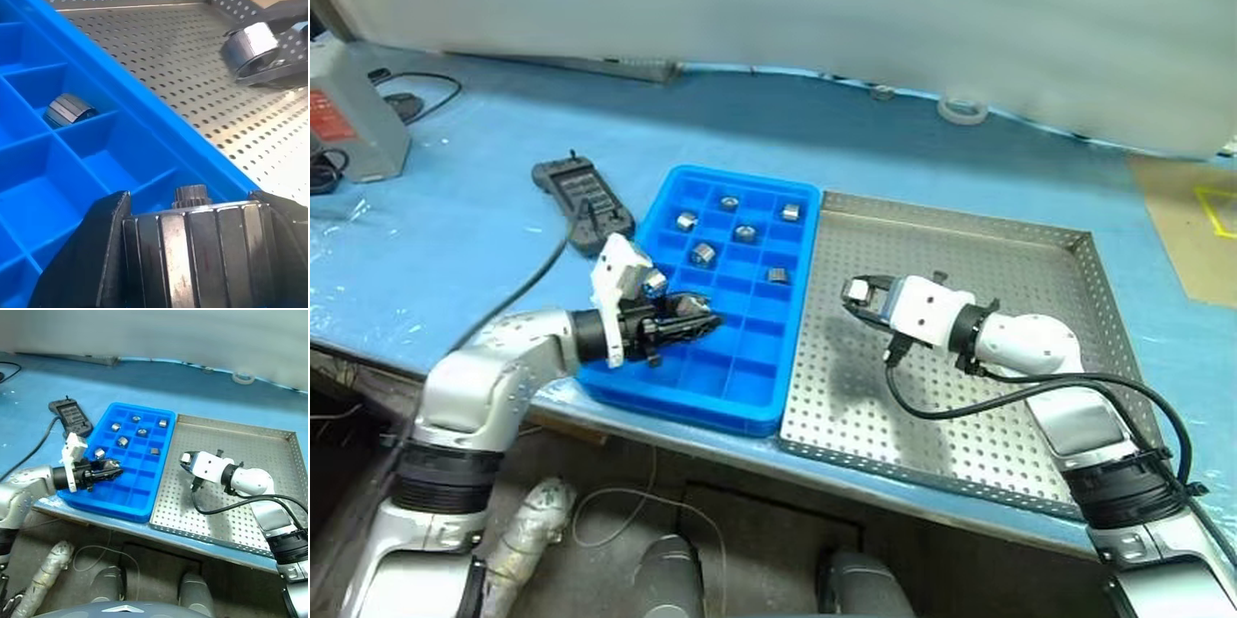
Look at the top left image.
Prompt: What is the true 3D distance from the roller seen at (x=197, y=256) to the surface at (x=138, y=239), in centimeters?
Response: 1.5 centimetres

Prompt: depth of the surface at (x=127, y=214)
Measure in centimeters.
Response: 9.6 centimetres

Prompt: farther from camera: the roller seen at (x=197, y=256) than the surface at (x=242, y=182)? True or false?
Response: false

Prompt: For this image, determine the depth of the surface at (x=92, y=183). Measure in centimeters.
Response: 18.0 centimetres

